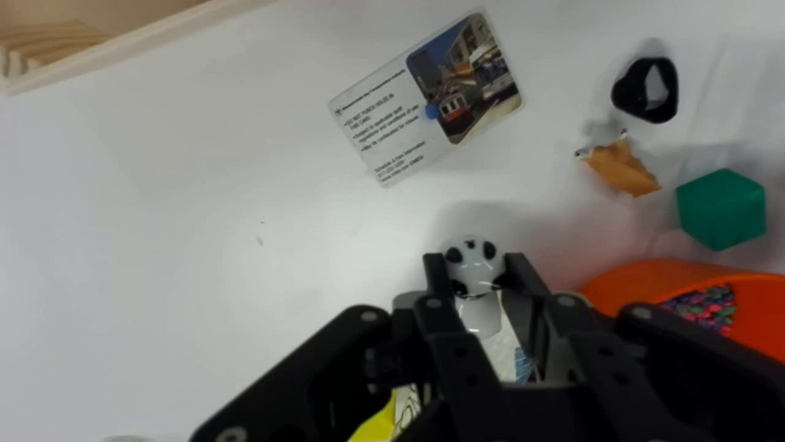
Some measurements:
- what length is the printed card
Report lengths in millimeters. Roughly is fine. Spell it out.
- eighty-five millimetres
- I'd like to know which is nearer the camera: the toy panda or the green block.
- the toy panda
- what depth is the printed card at
Report lengths in millimeters. Roughly is fine. Spell it out.
- two hundred twenty-one millimetres
- Ignore everything else; how wide is the printed card, in millimeters? Roughly is fine. Spell it out.
- fifty-three millimetres
